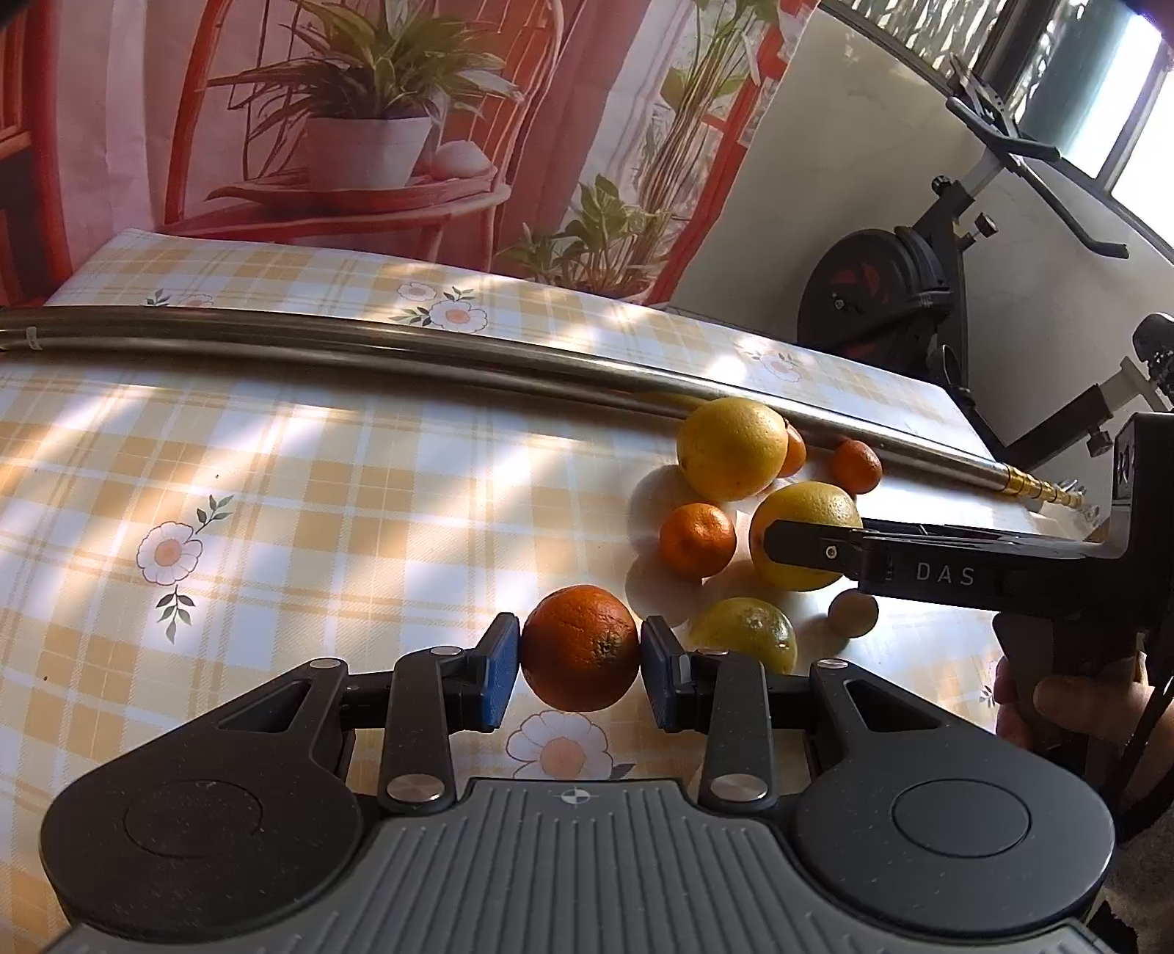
Verify: width of the small mandarin @ (698, 540) > 2 cm? True or false?
=> True.
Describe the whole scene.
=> Several round yellow, orange and green fruits sit on a plaid surface with a flower pattern, and one orange fruit is held between the jaws of a dark gripper. A second gripper marked DAS comes in from the right, with a hand visible behind it. Long metal rods lie across the surface, and behind it are a printed backdrop of plants and a red chair, an exercise bike and a window.
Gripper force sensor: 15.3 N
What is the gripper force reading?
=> The gripper force sensor reads 15.3 N.
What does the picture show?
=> A black gripper holds an orange fruit over a plaid, flowered surface while a second gripper reaches toward other citrus-like fruits.
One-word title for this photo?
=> Citrus
